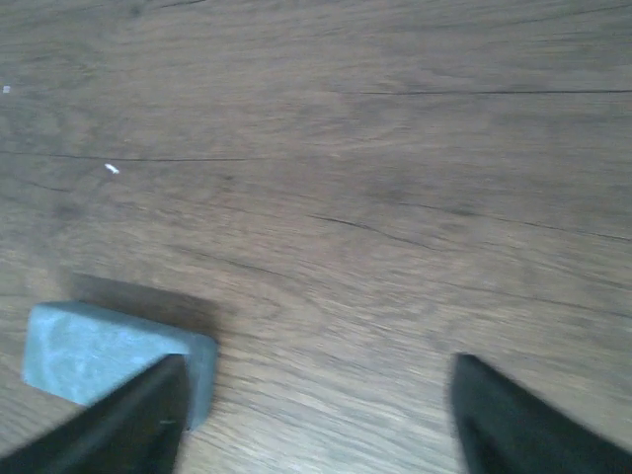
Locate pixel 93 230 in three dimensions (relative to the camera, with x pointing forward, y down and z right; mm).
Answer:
(339, -6, -196)

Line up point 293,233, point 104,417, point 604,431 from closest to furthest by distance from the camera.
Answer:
1. point 104,417
2. point 604,431
3. point 293,233

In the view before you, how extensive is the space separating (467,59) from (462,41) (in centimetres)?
1.3

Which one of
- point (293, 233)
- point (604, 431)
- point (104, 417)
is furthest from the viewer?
point (293, 233)

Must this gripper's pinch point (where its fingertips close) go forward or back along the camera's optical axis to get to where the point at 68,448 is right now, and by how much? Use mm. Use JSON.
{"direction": "back", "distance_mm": 41}

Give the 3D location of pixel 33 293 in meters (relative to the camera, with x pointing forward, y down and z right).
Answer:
(0.360, 0.054, -0.266)

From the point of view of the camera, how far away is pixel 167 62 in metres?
0.325

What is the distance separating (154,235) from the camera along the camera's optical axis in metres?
0.314

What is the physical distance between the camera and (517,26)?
22.9 cm

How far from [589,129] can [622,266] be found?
0.076 metres

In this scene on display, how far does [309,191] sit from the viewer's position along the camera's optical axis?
26.8 centimetres

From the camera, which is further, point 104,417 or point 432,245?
point 432,245

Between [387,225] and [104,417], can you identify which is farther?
[387,225]

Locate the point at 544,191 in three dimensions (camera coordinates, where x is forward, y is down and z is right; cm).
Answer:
(21.7, -2.6, 13.1)

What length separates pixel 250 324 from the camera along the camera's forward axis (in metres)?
0.276

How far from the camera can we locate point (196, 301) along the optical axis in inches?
11.60

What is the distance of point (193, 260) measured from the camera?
0.980 ft

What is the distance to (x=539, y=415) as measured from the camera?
0.063m

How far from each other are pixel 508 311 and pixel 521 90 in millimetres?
130

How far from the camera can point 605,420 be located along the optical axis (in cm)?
19.8

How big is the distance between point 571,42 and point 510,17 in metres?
0.038

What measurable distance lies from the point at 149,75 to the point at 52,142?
0.126m

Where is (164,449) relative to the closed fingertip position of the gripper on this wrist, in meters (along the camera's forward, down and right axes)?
(-0.015, 0.010, -0.033)

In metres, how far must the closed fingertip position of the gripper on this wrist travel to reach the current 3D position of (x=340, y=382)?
0.167

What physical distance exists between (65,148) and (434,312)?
357mm

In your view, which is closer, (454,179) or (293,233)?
(454,179)

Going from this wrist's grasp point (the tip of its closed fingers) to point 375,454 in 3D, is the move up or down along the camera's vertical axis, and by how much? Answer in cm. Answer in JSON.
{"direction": "down", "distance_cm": 10.1}
